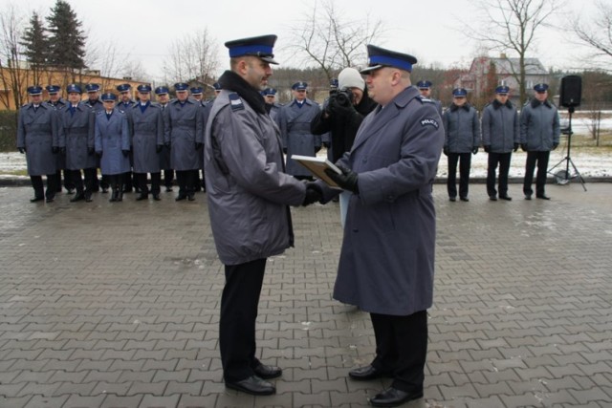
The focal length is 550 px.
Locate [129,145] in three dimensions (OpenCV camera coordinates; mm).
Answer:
(-3503, -1158, 10836)

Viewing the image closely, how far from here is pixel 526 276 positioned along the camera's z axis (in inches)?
233

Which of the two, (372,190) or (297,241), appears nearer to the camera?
(372,190)

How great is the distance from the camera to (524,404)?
10.9 ft

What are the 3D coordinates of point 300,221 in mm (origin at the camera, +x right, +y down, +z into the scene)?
(-88, 288, 9125)

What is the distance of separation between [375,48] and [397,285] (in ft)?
4.54

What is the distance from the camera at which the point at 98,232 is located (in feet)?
26.9

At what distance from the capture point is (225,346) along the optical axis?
346 cm

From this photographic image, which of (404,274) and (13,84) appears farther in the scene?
(13,84)

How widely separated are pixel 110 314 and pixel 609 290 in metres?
4.81

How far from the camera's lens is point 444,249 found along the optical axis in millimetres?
7109

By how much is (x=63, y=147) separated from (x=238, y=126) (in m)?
8.96

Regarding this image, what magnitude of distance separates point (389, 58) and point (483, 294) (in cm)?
303

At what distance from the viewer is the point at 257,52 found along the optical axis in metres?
3.26

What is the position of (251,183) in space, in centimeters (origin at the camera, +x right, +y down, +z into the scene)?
(-31, -11, 311)

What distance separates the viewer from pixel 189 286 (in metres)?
5.66

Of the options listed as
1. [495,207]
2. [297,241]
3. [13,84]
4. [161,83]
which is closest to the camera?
[297,241]

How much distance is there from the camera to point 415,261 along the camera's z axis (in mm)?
3186

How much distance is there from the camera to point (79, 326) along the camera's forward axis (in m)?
4.60

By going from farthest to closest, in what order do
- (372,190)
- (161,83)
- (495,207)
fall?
(161,83) → (495,207) → (372,190)

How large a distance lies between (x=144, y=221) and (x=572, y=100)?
379 inches

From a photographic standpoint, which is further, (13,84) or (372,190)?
(13,84)

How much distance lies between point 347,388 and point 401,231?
1.14 meters
